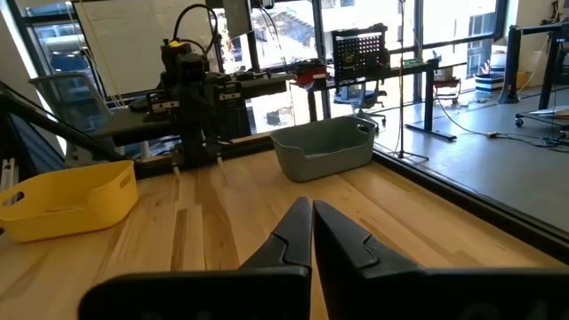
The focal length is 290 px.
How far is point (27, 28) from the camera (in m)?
2.88
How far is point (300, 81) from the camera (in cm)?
266.5
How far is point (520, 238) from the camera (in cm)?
33.8
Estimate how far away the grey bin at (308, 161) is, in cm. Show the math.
True span ≈ 19.6 cm
Edge pixels: (278, 158), (374, 138)
Apparent span = √((374 - 278)² + (158 - 138)²) = 98 px
Depth = focal length · true span / apparent span = 290 · 19.6 / 98 = 58.0 cm
